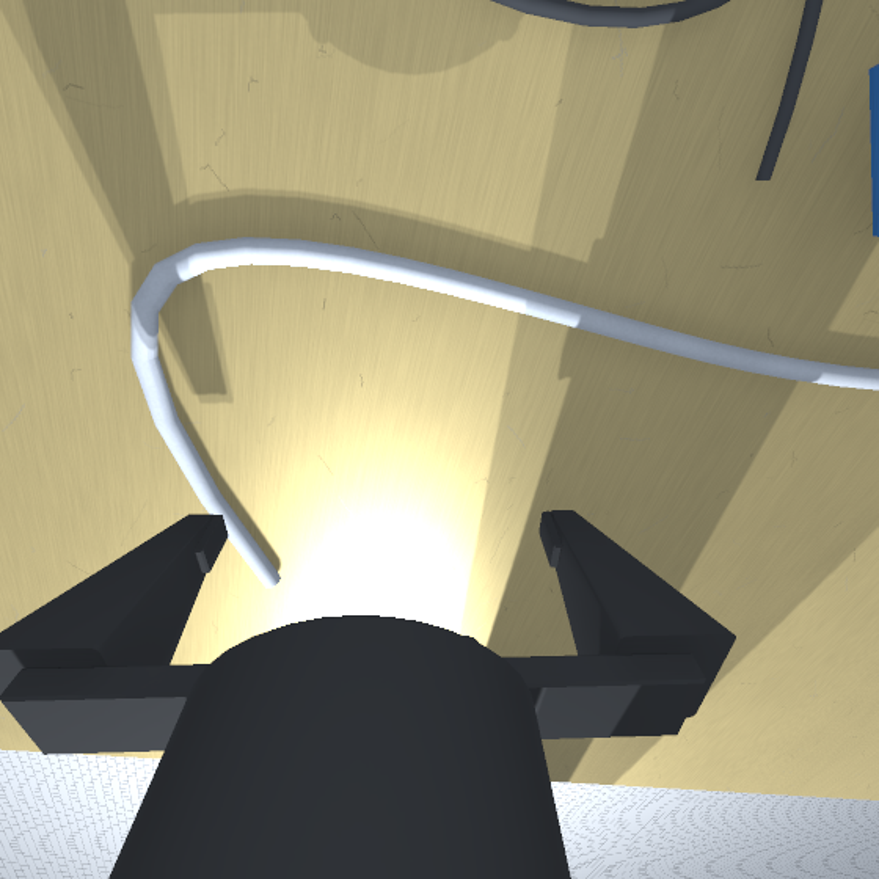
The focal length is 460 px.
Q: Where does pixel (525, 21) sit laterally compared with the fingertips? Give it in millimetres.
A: From here, 33 millimetres right.
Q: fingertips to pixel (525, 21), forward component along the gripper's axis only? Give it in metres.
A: Approx. 0.021 metres.
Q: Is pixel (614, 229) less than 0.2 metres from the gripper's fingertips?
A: Yep.
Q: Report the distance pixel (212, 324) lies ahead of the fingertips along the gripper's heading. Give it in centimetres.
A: Close to 1.9 centimetres.
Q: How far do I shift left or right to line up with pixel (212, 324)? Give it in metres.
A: It comes to 0.042 metres left.
